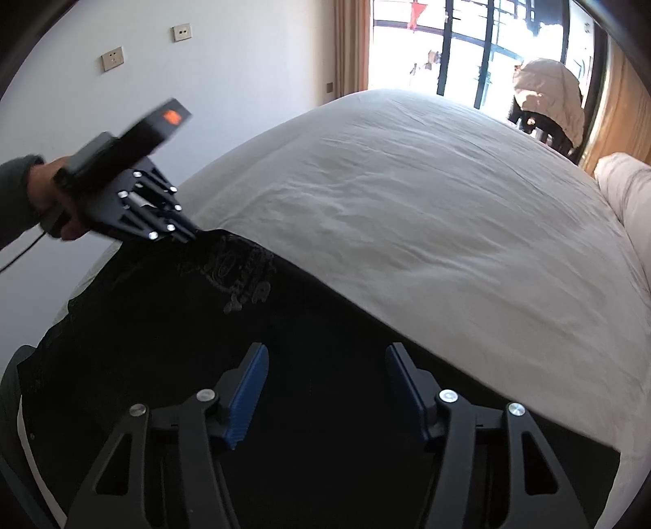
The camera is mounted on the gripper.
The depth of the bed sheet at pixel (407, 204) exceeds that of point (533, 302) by 9.1 cm.
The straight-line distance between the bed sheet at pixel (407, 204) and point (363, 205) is 6.2 cm.
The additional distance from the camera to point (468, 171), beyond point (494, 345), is 19.0 cm.
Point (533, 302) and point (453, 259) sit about 11.7 cm from each other.
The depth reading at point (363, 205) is 30.4 cm.
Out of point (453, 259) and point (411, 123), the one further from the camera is point (411, 123).
